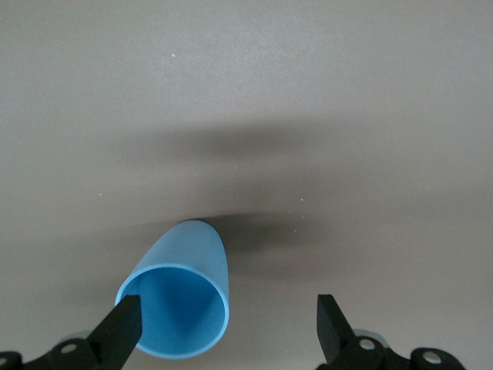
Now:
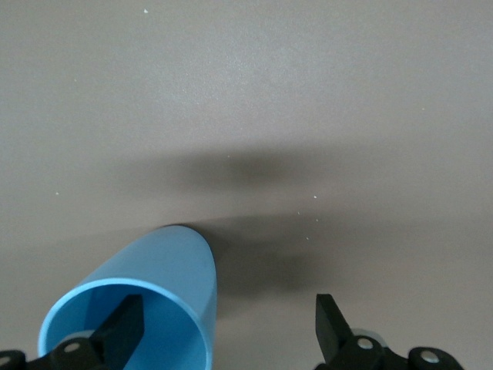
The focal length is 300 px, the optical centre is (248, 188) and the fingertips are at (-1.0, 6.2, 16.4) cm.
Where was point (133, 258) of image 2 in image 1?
[168, 248]
